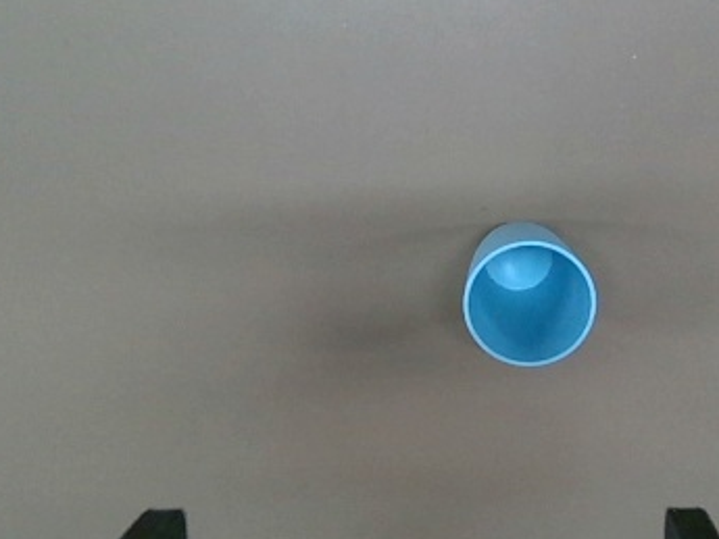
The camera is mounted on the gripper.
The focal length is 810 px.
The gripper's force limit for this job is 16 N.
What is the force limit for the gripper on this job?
The gripper's force limit is 16 N.
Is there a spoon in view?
No, there is no spoon in view.
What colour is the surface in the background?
Greyish brown
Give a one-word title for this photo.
Cup
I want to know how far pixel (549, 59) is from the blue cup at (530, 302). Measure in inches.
6.6 inches
